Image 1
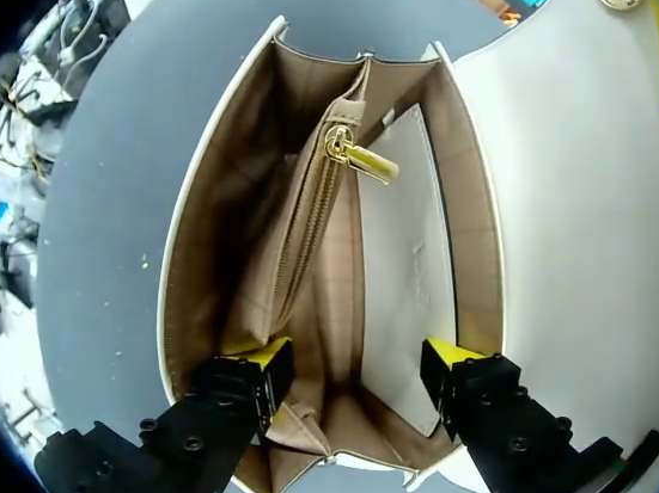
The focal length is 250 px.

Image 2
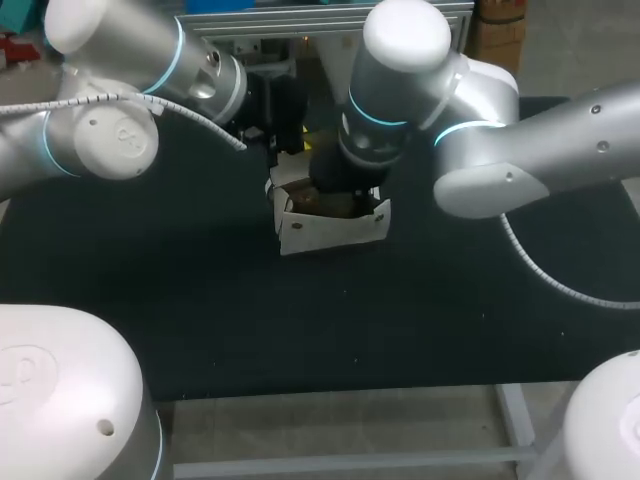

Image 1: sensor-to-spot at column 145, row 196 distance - 15 centimeters.
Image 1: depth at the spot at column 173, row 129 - 16 centimeters.
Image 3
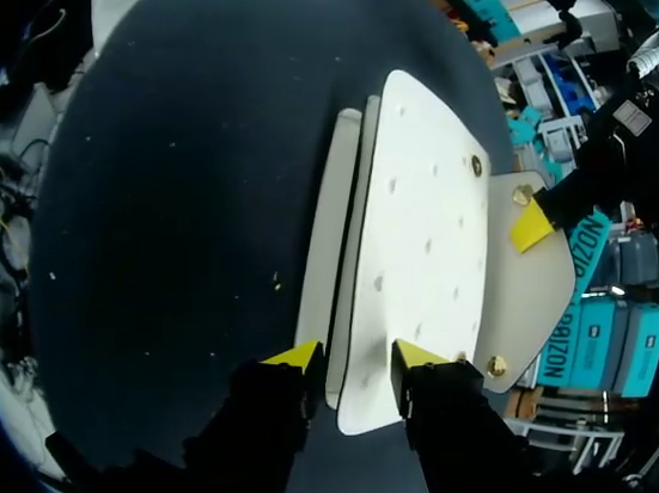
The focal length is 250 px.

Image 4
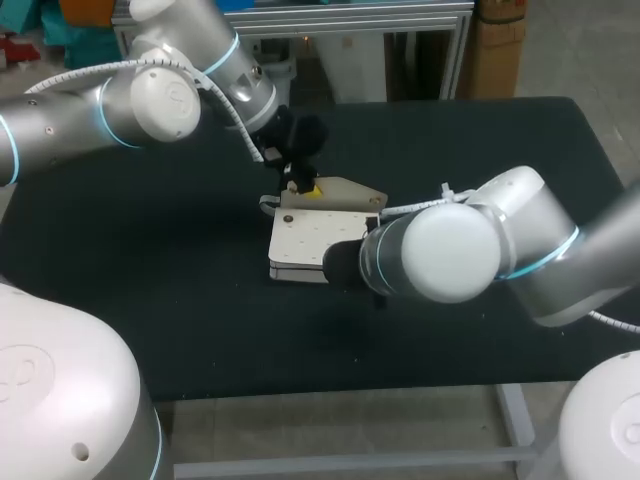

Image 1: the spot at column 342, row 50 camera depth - 20 centimeters.
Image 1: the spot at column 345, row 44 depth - 20 centimeters.
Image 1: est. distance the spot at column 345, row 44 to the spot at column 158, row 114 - 19 centimeters.
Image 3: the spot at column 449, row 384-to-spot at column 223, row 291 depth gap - 6 centimeters.
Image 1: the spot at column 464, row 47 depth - 24 centimeters.
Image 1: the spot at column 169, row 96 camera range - 16 centimeters.
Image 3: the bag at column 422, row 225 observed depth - 13 centimeters.
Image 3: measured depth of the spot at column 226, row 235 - 13 centimeters.
